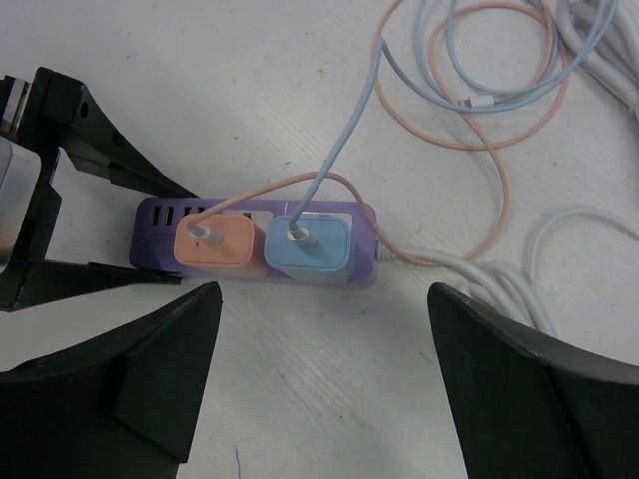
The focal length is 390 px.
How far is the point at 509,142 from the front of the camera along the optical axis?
0.817 ft

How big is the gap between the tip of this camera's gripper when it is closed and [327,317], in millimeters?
114

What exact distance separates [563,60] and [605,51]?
0.071 feet

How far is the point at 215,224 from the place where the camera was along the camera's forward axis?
0.196 m

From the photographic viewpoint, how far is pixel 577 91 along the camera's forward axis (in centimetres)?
24.6

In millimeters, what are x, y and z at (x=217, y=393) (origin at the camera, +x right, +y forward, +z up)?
(-75, 267, -101)

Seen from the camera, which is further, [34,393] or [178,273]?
[178,273]

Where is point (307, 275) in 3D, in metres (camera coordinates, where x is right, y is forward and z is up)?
(-0.010, 0.197, -0.015)

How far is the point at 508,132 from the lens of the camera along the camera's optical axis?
0.251m

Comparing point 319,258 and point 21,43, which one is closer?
point 319,258

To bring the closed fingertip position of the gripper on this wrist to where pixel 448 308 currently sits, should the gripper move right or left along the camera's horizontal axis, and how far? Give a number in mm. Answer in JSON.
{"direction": "right", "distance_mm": 41}

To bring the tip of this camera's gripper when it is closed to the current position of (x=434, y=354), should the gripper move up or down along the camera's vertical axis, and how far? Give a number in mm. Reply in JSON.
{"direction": "down", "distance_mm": 50}

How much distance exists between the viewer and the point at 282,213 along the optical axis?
22.2cm

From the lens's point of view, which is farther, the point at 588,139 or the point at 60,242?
the point at 60,242

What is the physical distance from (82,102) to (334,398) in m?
0.214

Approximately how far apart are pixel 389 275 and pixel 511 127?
0.124 m

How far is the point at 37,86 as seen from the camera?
16.0 centimetres

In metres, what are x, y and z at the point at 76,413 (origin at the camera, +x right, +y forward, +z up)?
(-0.042, 0.065, -0.028)

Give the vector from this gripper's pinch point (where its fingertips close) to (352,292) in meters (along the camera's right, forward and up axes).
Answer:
(0.018, 0.109, -0.013)

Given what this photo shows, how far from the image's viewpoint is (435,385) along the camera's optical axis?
0.799ft

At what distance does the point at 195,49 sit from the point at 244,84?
5.2 centimetres

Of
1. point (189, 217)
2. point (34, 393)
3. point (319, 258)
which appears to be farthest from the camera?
point (189, 217)

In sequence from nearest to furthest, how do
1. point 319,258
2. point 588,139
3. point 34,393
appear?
point 34,393, point 319,258, point 588,139

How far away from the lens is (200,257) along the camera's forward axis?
0.195 metres

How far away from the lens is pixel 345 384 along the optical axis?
25.3 centimetres

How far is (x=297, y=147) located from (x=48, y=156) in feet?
0.479

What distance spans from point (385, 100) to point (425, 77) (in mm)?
31
